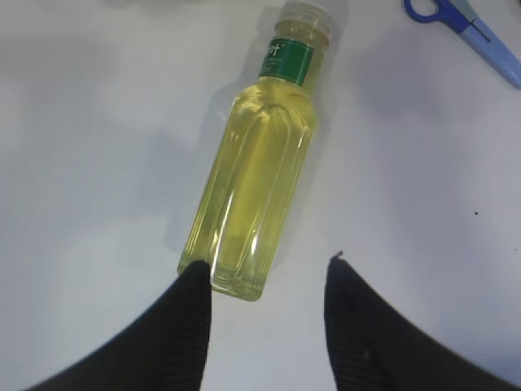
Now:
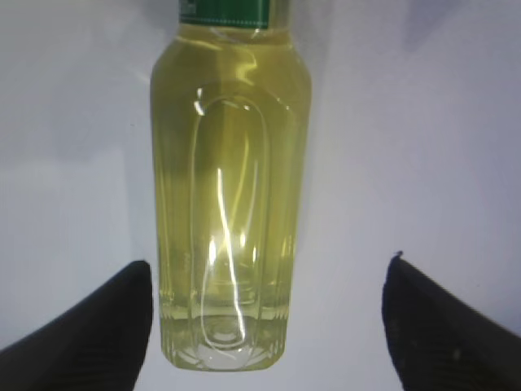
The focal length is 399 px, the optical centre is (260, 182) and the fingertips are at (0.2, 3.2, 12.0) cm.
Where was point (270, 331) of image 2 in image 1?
[256, 273]
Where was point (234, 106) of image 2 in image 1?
[277, 113]
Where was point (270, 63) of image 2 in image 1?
[299, 102]
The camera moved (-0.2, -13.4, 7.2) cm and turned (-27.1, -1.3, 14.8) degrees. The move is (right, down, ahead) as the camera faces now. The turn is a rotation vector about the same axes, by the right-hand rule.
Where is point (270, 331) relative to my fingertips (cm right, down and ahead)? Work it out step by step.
In image 1: (256, 273)
Lens distortion: small
With the camera's turn undone = (256, 273) rotated by (27.1, 1.3, -14.8) degrees = (264, 80)
Parallax in y = 80 - 331 = -251 px
Pixels from centre = 80 - 182 = -102 px
Depth = (focal length * move down - pixels from centre * move ahead) / parallax = (399 * (-13.4) - (-102) * 7.2) / (-251) = (-5346.6 - (-734.4)) / (-251) = -4612.2 / (-251) = 18.4 cm
Right of the camera = (x - centre x) * depth / focal length = (270 - 260) * 18.4 / 399 = 0.5 cm
Down from the camera = (y - centre y) * depth / focal length = (331 - 182) * 18.4 / 399 = 6.9 cm
From the fingertips = (right, down, depth) - fingertips = (0.5, 6.9, 18.4) - (0.2, 3.2, 12.0) = (0.3, 3.7, 6.4) cm
Between the fingers? no
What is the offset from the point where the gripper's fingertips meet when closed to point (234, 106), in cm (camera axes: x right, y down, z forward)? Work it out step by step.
In image 1: (277, 113)
Lens distortion: small
With the camera's turn undone = (277, 113) rotated by (27.1, 1.3, -14.8) degrees = (240, -120)
Parallax in y = -120 - 106 = -226 px
Pixels from centre = -120 - 182 = -302 px
Depth = (focal length * move down - pixels from centre * move ahead) / parallax = (399 * (-13.4) - (-302) * 7.2) / (-226) = (-5346.6 - (-2174.4)) / (-226) = -3172.2 / (-226) = 14.0 cm
Right of the camera = (x - centre x) * depth / focal length = (234 - 260) * 14.0 / 399 = -0.9 cm
Down from the camera = (y - centre y) * depth / focal length = (106 - 182) * 14.0 / 399 = -2.7 cm
From the fingertips = (right, down, depth) - fingertips = (-0.9, -2.7, 14.0) - (0.2, 3.2, 12.0) = (-1.1, -5.9, 2.0) cm
Between the fingers? no
